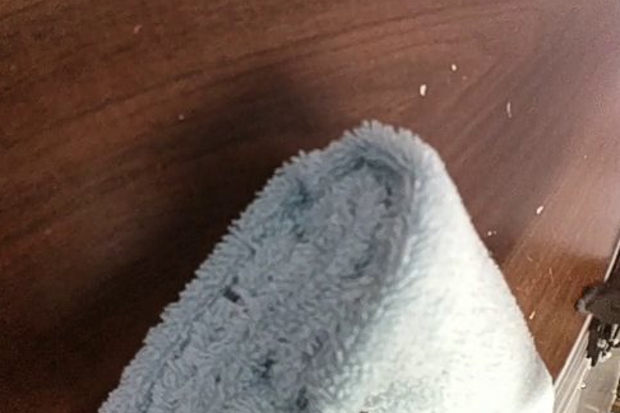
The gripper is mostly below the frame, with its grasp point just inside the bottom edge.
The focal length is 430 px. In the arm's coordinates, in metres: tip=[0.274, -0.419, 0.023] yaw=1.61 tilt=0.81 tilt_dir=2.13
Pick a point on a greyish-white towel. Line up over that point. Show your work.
Greyish-white towel: at (352, 296)
Spot straight below the gripper: (288, 384)
Gap right in the image ≈ -0.013 m (as if seen from straight overhead; perspective puts the point's pixel right of the landing spot)
Gap up in the image ≈ 0.037 m
Image right, in the arm's axes = (cos(yaw), sin(yaw)) = (cos(1.61), sin(1.61)) = (-0.039, 0.999)
Image up, in the arm's axes = (-sin(yaw), cos(yaw)) = (-0.999, -0.039)
Move = gap right × image right + gap up × image up = -0.013 × (-0.039, 0.999) + 0.037 × (-0.999, -0.039) = (-0.036, -0.014) m
Goal = tip + move = (0.274, -0.419) + (-0.036, -0.014) = (0.238, -0.433) m
Distance to move = √((-0.036)² + (-0.014)²) = 0.039 m
Lined up already (within 0.02 m)? 0.039 ≥ 0.02, so no
